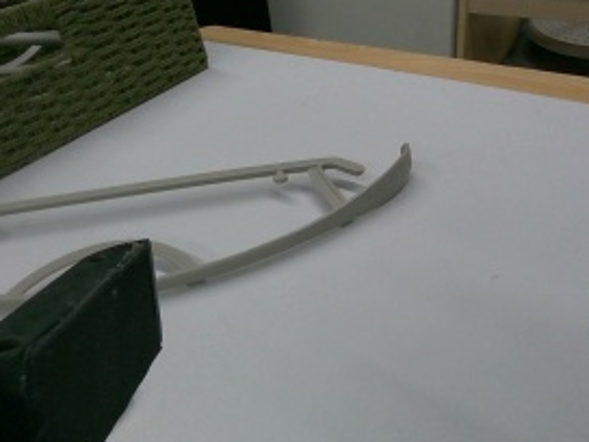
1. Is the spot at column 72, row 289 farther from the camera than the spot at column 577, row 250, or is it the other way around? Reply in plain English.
The spot at column 577, row 250, it's more distant.
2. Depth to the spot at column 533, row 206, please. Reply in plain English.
Depth: 29.1 cm.
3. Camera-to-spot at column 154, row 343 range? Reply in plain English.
9.0 cm.
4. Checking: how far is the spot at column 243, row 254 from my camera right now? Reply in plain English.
It's roughly 29.1 cm from the lens.
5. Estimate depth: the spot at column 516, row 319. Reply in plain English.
The camera is 23.0 cm from the spot at column 516, row 319.
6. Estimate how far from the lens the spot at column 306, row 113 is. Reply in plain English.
Somewhere near 43.7 cm.
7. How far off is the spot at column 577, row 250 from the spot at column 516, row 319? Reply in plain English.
Best guess: 6.5 cm.
